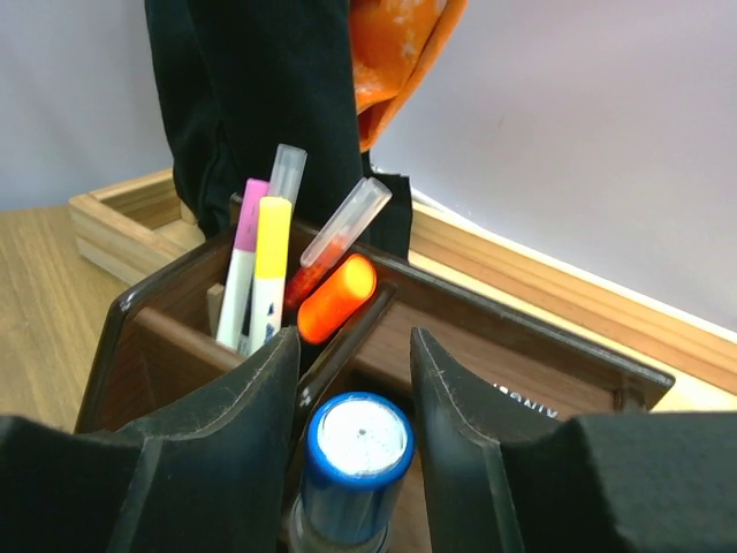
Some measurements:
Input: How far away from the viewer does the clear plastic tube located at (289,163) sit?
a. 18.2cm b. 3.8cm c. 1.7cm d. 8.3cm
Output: a
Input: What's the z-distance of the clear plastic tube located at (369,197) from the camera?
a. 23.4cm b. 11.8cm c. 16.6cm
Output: c
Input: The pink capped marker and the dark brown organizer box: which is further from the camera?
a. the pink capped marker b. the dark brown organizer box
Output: a
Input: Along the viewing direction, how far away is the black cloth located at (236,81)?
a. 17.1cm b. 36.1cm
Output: a
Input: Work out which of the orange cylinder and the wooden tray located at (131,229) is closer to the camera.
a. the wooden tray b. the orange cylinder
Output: b
